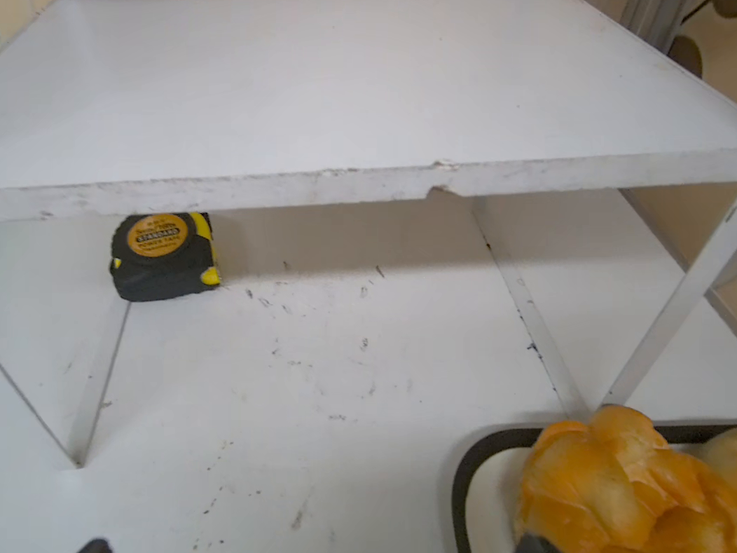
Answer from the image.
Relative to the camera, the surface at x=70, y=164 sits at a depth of 139 mm.
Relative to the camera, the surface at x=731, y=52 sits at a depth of 431 mm.
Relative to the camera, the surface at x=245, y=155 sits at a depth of 146 mm.
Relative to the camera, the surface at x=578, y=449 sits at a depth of 212 mm.
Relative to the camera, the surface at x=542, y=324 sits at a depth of 329 mm.
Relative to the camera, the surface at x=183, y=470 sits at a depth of 238 mm.
